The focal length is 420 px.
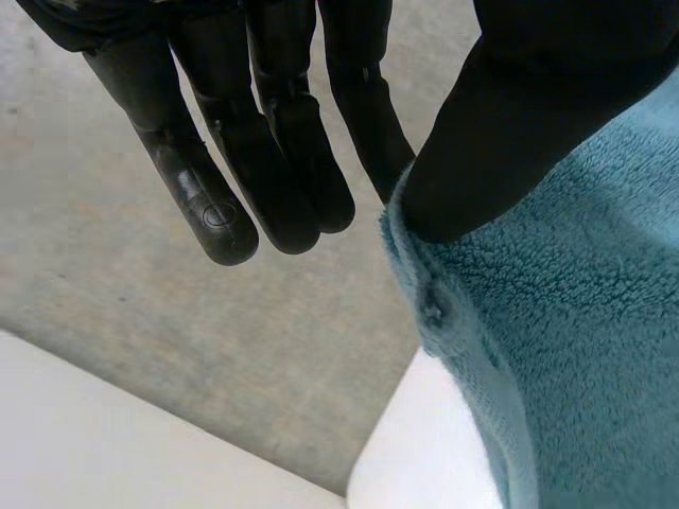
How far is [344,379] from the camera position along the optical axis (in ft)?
2.325

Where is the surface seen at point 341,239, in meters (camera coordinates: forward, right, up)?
(0.704, 0.001, 0.032)

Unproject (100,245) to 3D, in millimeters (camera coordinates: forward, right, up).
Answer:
(643, -373, 20)

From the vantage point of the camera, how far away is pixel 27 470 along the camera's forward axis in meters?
0.420

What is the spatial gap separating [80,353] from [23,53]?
462 mm

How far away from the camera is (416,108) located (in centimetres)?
72.2

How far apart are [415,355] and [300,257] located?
26.2 cm

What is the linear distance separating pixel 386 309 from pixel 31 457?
50.9cm

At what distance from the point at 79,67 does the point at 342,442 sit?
73.6cm

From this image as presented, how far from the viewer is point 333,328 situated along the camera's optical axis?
704mm

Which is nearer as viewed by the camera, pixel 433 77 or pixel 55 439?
pixel 55 439

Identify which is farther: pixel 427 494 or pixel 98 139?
pixel 98 139

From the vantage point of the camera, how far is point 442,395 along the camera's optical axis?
0.576 meters

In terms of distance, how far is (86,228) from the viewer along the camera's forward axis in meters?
0.639

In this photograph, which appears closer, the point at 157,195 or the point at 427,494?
the point at 427,494

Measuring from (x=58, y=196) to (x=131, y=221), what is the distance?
0.362 ft

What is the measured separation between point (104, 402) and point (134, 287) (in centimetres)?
17.2

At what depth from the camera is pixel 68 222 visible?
2.083 ft

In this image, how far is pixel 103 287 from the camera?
2.116 ft

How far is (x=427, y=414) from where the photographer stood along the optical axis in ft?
1.931

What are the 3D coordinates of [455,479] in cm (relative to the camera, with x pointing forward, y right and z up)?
(46.1, 12.8, -24.8)
